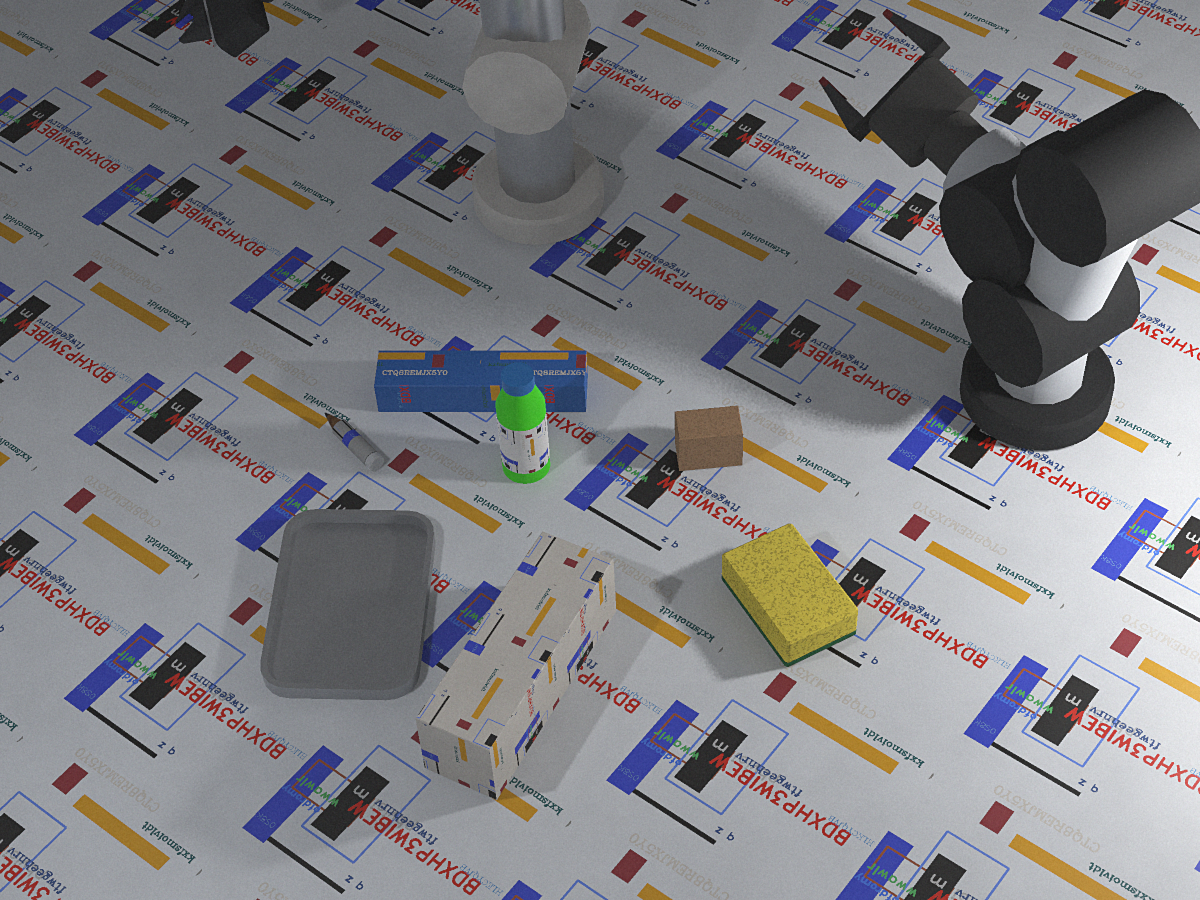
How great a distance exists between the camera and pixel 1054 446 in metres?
2.03

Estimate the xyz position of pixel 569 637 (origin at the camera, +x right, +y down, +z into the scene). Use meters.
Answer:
(-0.026, 0.160, 1.844)

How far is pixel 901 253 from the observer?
2.21 m

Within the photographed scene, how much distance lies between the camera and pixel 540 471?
6.665ft

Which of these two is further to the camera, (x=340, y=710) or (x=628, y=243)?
(x=628, y=243)

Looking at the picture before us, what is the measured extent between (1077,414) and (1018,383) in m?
0.08

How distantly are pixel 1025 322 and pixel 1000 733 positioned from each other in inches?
14.45

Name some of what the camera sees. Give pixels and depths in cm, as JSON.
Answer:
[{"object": "marker", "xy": [355, 443], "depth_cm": 205.5}, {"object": "sponge", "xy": [789, 594], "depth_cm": 189.8}]

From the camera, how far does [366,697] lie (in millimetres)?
1885

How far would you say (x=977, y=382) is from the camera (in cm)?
205.2

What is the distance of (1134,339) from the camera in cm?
212.7

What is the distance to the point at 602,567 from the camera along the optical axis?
1.87 meters

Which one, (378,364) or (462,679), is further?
(378,364)

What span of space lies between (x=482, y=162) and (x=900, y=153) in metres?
0.48

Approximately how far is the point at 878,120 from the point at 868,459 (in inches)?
12.53

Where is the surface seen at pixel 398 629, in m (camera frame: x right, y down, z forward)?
(-0.180, 0.160, 1.931)

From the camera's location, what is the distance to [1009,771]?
181.8cm

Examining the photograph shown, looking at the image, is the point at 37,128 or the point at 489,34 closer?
the point at 489,34
